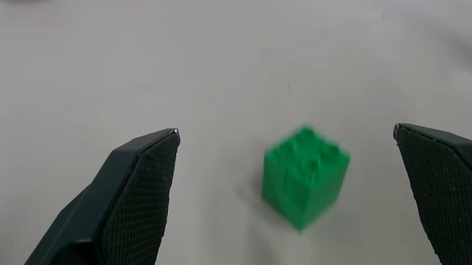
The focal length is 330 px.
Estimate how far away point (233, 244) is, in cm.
15.9
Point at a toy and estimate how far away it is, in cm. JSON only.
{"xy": [306, 167], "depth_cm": 15.1}
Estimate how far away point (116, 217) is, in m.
0.061
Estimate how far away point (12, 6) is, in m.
0.366
